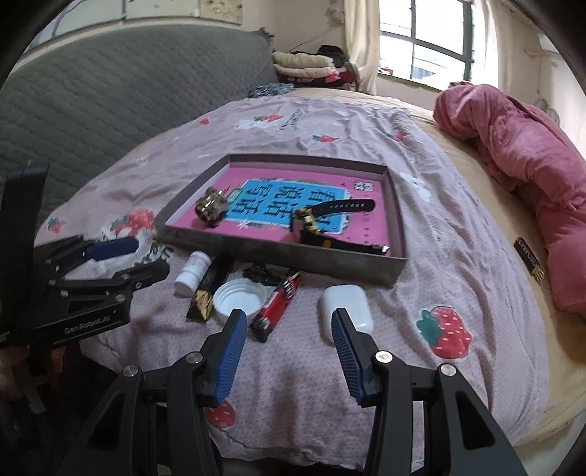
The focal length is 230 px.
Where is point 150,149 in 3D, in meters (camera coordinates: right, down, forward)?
(-0.430, -0.327, 0.536)

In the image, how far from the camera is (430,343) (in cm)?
16.8

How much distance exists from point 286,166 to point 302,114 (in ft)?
1.466

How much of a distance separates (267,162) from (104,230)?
1.055 ft

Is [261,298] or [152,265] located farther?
[261,298]

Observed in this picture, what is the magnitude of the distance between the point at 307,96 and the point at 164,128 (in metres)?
0.886

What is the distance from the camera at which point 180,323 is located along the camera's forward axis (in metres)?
0.194

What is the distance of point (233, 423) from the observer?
0.487ft

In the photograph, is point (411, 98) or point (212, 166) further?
point (411, 98)

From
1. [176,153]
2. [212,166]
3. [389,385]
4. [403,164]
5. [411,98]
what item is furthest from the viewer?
[411,98]

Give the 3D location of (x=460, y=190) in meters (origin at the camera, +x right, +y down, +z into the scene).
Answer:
(0.378, -0.147, 0.379)

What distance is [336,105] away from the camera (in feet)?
2.540

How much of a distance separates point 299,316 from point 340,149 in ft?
1.363

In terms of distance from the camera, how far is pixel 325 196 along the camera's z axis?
1.067ft

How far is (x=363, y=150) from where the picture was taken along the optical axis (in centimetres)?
47.3

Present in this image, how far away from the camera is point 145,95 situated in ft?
1.811

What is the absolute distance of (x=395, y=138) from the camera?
1.831 feet

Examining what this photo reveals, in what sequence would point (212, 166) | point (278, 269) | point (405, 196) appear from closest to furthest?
point (278, 269) → point (405, 196) → point (212, 166)

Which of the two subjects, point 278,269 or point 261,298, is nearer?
point 261,298

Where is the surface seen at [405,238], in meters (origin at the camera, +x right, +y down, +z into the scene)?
(0.119, -0.018, 0.211)

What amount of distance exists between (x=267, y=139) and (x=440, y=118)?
2.832ft

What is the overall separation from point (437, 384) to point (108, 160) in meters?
0.874

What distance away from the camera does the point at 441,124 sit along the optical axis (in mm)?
741
